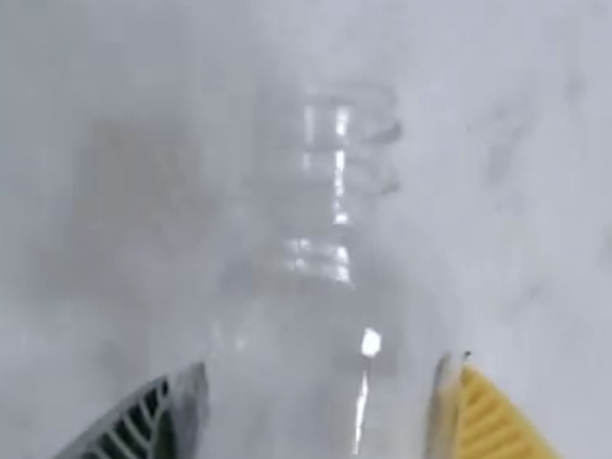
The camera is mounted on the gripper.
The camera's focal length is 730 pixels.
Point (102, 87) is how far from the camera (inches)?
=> 5.1 inches.
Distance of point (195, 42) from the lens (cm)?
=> 12.9 centimeters.
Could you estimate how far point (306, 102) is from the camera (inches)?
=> 5.1 inches.
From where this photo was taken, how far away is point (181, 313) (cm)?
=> 13.5 centimeters.
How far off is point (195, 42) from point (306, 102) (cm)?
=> 2.2 centimeters.
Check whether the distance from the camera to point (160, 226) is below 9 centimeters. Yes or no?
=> No.
